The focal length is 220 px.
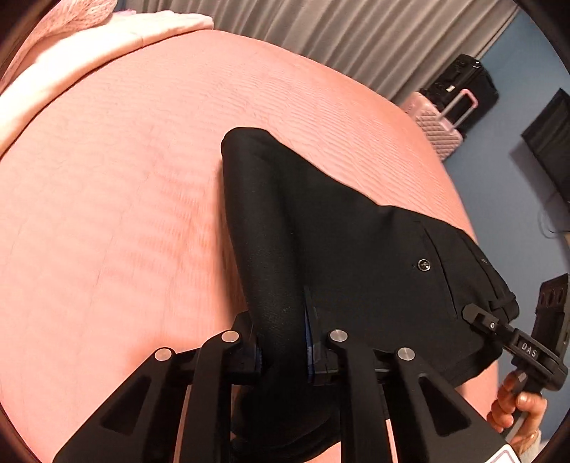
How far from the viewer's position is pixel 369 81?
1080 millimetres

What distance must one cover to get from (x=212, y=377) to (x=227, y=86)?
0.401 metres

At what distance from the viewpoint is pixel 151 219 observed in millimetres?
154

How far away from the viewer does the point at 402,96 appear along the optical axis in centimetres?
109.9

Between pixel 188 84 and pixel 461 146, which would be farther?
pixel 461 146

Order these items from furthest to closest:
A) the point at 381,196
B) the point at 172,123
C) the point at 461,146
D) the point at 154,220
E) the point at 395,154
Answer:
the point at 461,146
the point at 395,154
the point at 381,196
the point at 172,123
the point at 154,220

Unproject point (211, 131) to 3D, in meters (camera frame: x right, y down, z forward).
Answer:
(-0.091, -0.131, 0.230)

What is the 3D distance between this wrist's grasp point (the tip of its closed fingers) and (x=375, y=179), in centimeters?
28.1

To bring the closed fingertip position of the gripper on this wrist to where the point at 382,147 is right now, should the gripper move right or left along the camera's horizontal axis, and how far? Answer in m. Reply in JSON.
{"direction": "right", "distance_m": 0.209}

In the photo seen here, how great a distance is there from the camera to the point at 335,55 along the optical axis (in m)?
0.980

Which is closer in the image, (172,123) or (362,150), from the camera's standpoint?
(172,123)

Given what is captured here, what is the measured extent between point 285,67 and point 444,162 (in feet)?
4.239

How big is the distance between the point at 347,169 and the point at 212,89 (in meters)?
0.255

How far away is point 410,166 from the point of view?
44.3cm

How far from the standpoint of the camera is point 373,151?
38.3 cm

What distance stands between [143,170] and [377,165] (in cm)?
36.2

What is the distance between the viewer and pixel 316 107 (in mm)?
382

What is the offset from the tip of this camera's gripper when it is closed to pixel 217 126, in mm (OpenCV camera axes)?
(-86, -177, 108)

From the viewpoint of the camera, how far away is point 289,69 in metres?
0.463

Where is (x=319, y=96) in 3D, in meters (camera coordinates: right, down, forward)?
(0.076, -0.330, 0.424)

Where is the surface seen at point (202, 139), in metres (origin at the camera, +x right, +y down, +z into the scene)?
(-0.095, -0.114, 0.218)

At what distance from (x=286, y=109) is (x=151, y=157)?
0.804 ft

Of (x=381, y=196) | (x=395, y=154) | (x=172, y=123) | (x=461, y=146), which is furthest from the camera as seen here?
(x=461, y=146)

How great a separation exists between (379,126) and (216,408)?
2.064ft

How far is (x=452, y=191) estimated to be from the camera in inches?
21.85
